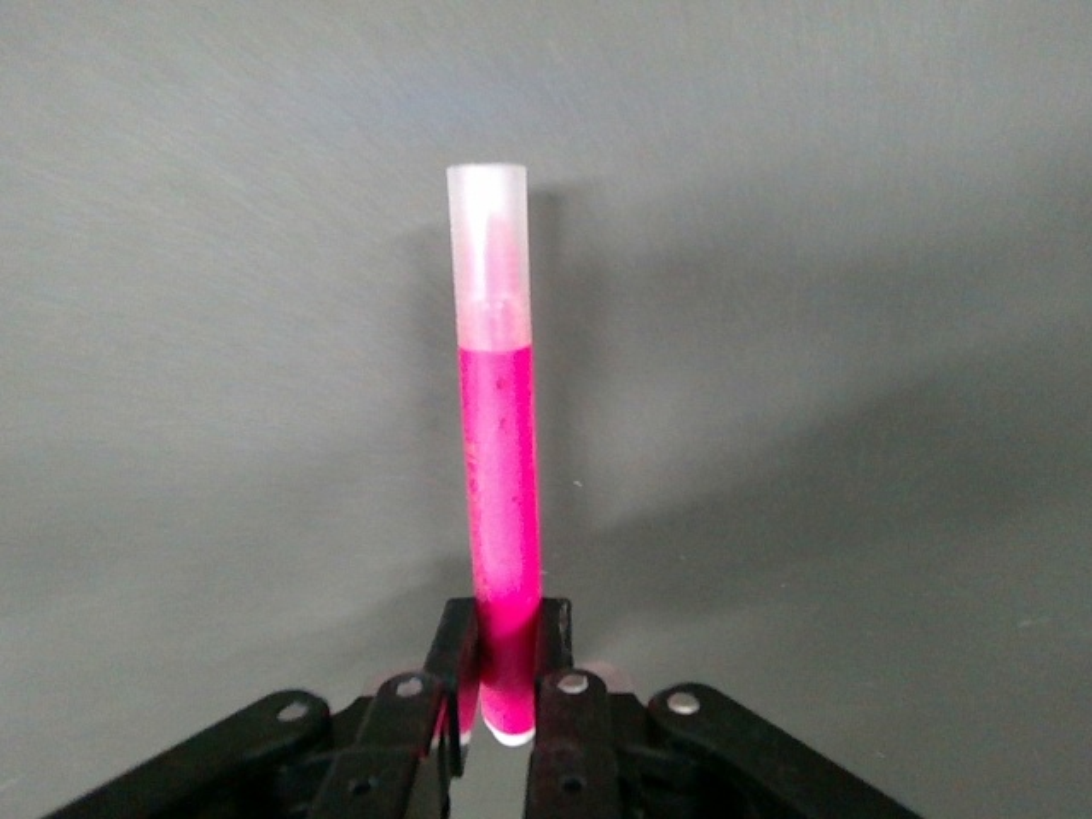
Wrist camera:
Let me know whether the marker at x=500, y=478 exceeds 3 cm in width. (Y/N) N.
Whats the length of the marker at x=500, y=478 12.5 cm.
